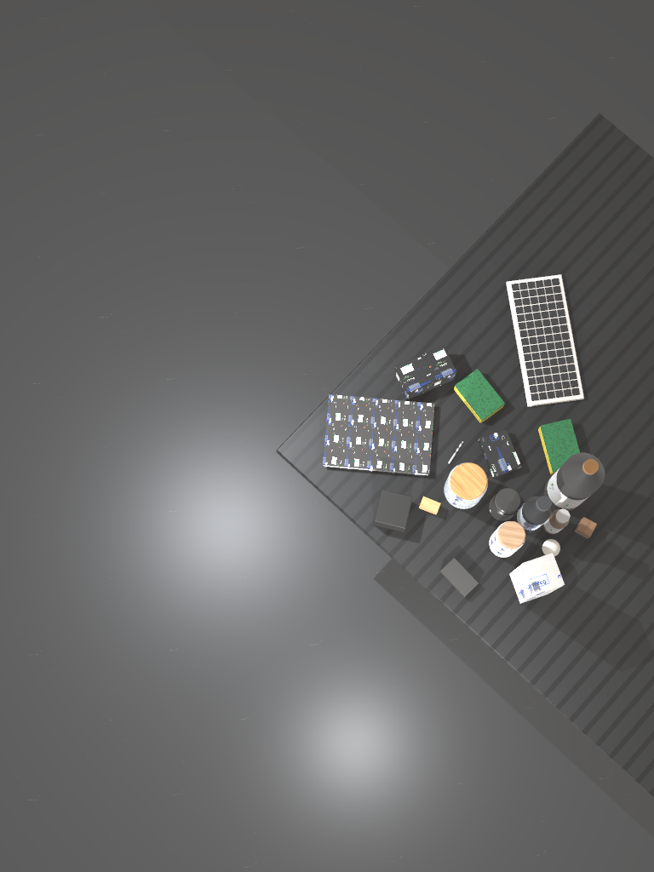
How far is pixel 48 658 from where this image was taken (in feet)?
12.361

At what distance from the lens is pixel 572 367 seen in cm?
300.7

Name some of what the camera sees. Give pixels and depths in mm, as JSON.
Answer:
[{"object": "keyboard", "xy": [544, 341], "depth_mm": 3020}]

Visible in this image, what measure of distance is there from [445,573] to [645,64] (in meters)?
2.095

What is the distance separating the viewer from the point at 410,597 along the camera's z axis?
3.808 m

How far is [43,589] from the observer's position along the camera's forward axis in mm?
3810

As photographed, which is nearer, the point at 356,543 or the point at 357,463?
the point at 357,463

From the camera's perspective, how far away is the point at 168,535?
3.845 meters

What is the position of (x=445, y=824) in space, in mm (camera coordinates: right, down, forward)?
(333, 1089, 3673)

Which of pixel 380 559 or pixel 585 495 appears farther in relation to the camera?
pixel 380 559

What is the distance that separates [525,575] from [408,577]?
1.108 meters

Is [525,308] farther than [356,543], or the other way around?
[356,543]

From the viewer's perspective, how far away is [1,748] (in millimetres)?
3714

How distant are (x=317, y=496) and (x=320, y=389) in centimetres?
32.7

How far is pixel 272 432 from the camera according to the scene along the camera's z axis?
3.912 metres

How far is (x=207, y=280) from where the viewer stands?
4013 mm

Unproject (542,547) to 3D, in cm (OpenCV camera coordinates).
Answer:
(47.9, 24.9, 291.0)

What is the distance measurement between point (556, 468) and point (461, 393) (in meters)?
0.271
